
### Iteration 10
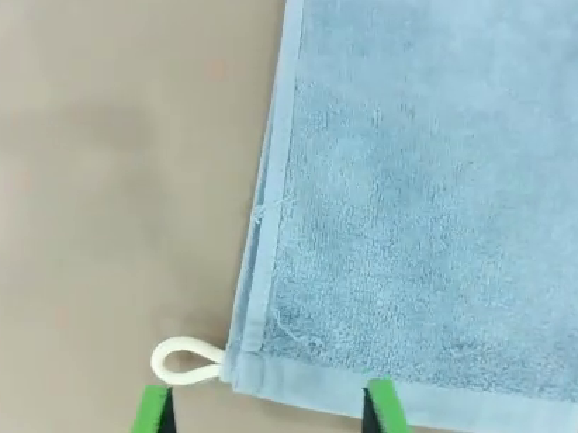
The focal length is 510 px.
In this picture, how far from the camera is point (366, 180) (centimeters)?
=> About 21.1 cm from the camera.
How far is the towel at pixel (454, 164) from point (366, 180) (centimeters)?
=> Best guess: 3.9 cm.

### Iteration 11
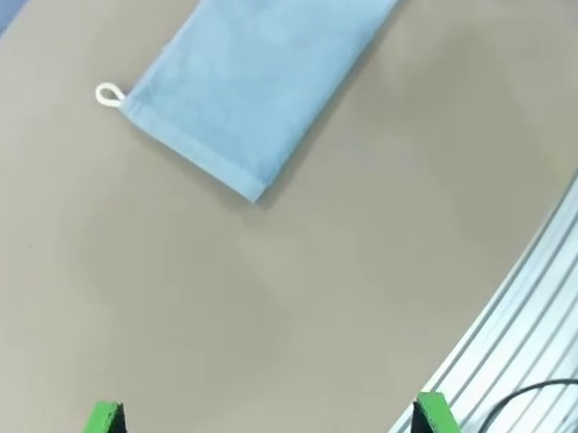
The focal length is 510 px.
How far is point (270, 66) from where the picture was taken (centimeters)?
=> It's roughly 48.0 cm from the lens.
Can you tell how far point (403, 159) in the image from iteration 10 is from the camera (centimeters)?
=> Maybe 21.1 cm.
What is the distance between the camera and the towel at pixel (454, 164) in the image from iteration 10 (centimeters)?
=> Approximately 21.0 cm.

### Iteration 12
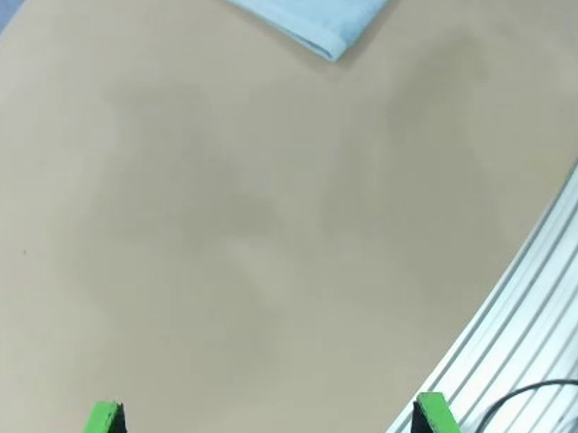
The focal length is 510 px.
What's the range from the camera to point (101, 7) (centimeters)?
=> It's roughly 50.2 cm from the lens.
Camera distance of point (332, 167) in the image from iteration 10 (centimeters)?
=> It's roughly 21.2 cm from the lens.
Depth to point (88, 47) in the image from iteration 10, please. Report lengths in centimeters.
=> 21.5 cm or so.
